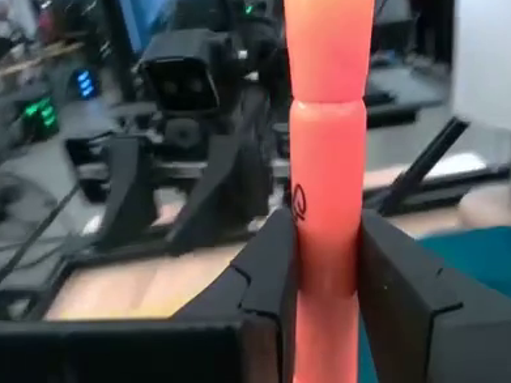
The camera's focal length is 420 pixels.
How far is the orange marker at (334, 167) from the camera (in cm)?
9.2
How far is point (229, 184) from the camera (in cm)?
24.6
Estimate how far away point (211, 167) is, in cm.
24.1
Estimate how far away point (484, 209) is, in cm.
57.7
